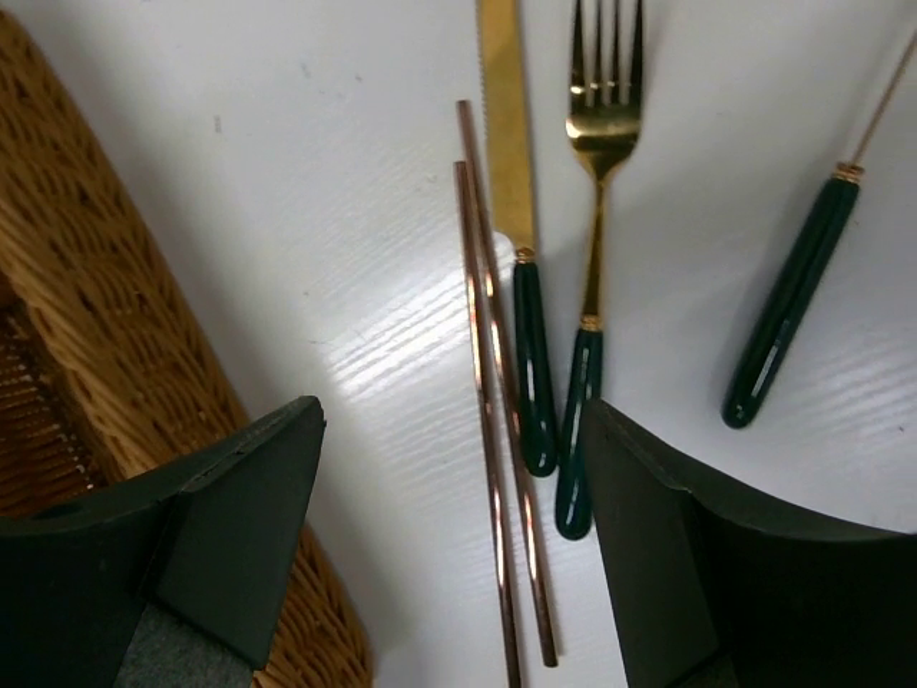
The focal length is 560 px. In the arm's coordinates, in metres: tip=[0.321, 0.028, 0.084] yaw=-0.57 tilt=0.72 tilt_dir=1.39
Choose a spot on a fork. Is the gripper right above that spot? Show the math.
Fork: pixel (601, 86)
Where the gripper would land: (513, 355)
Gap right in the image ≈ 0.027 m
Gap up in the image ≈ 0.092 m
Image right, in the arm's axes = (cos(yaw), sin(yaw)) = (cos(-0.57), sin(-0.57)) = (0.842, -0.540)
Image up, in the arm's axes = (-sin(yaw), cos(yaw)) = (0.540, 0.842)
Move = gap right × image right + gap up × image up = 0.027 × (0.842, -0.540) + 0.092 × (0.540, 0.842) = (0.072, 0.063) m
Goal = tip + move = (0.321, 0.028) + (0.072, 0.063) = (0.393, 0.091) m
Distance to move = √(0.072² + 0.063²) = 0.096 m
Lined up (within 0.02 m)? 0.096 ≥ 0.02, so no
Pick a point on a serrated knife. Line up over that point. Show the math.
Serrated knife: pixel (532, 374)
Where the gripper would land: (513, 355)
Gap right in the image ≈ 0.007 m
Gap up in the image ≈ -0.007 m
Image right, in the arm's axes = (cos(yaw), sin(yaw)) = (cos(-0.57), sin(-0.57)) = (0.842, -0.540)
Image up, in the arm's axes = (-sin(yaw), cos(yaw)) = (0.540, 0.842)
Move = gap right × image right + gap up × image up = 0.007 × (0.842, -0.540) + (-0.007) × (0.540, 0.842) = (0.002, -0.010) m
Goal = tip + move = (0.321, 0.028) + (0.002, -0.010) = (0.323, 0.018) m
Distance to move = √(0.002² + (-0.010)²) = 0.010 m
Lined up before moving (within 0.02 m)? 0.010 < 0.02, so yes
